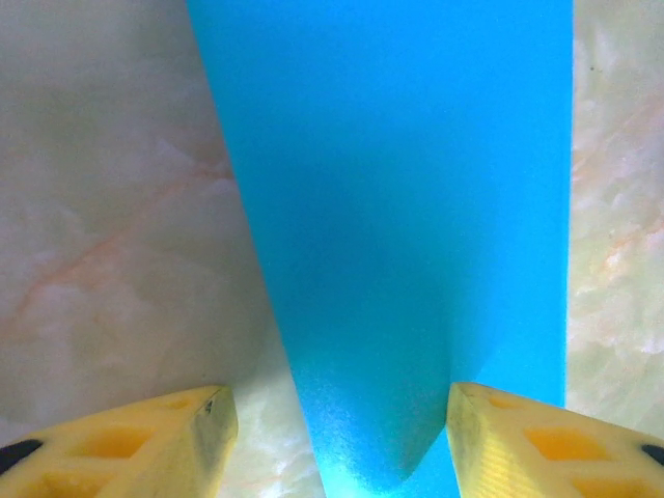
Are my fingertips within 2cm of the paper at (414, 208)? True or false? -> False.
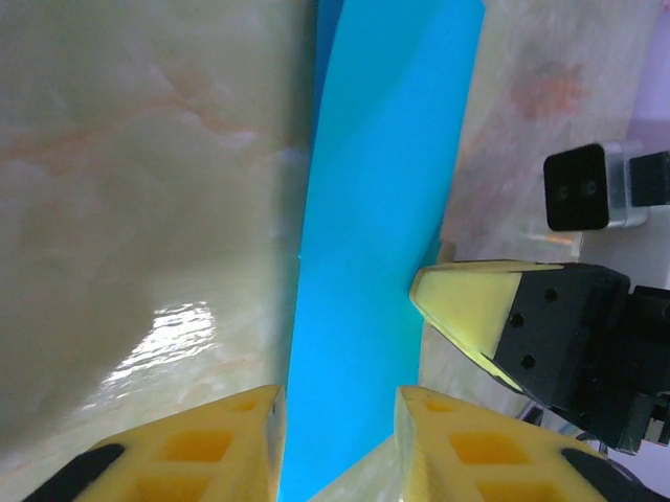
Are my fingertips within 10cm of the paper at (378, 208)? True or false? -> True.
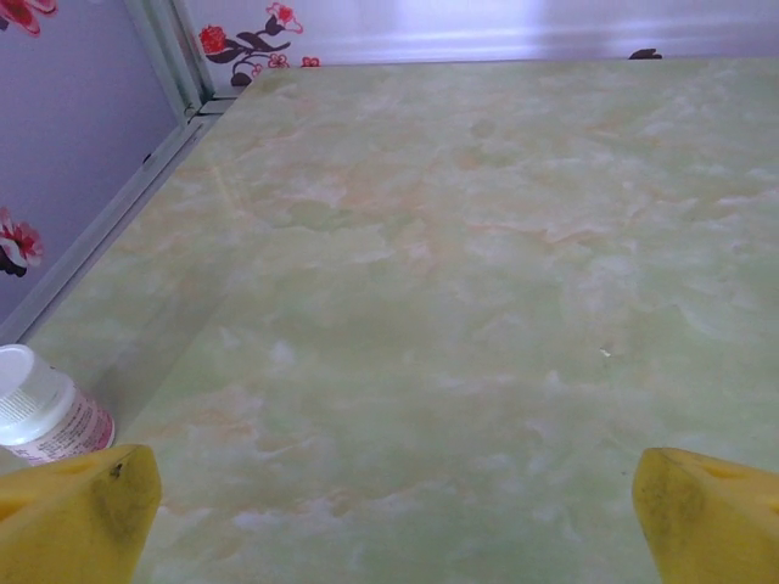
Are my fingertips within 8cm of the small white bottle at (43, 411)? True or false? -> False.
